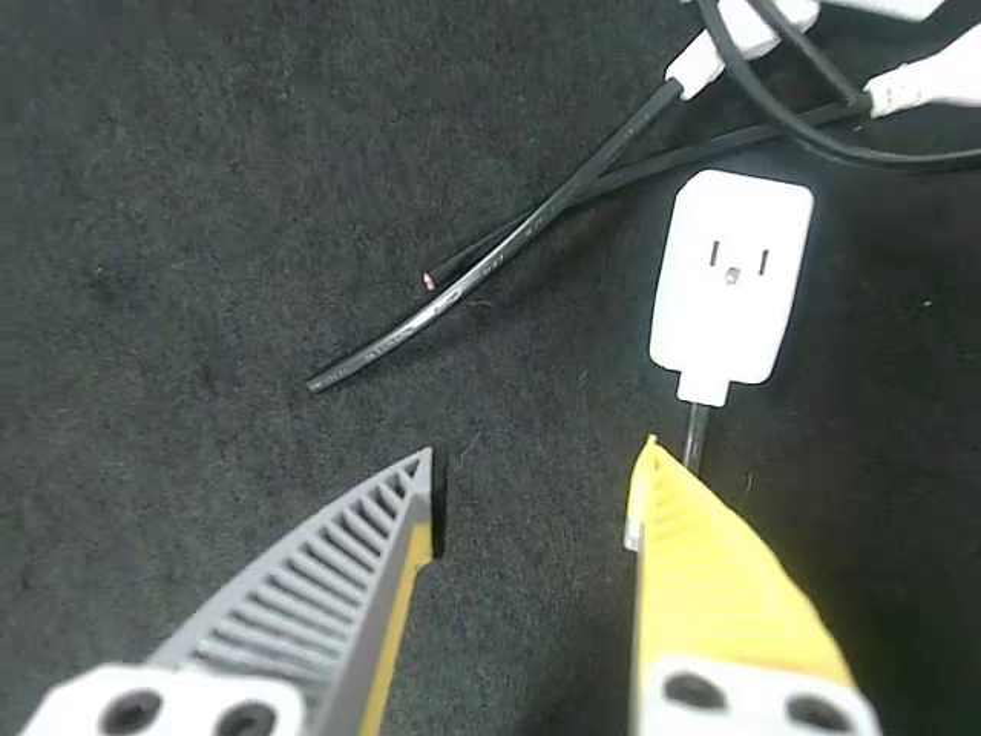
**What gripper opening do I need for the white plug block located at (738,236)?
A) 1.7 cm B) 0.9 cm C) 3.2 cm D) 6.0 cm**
C

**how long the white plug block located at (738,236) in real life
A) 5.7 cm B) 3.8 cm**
A

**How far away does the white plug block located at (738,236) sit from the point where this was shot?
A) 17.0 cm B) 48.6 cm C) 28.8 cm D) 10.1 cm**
A

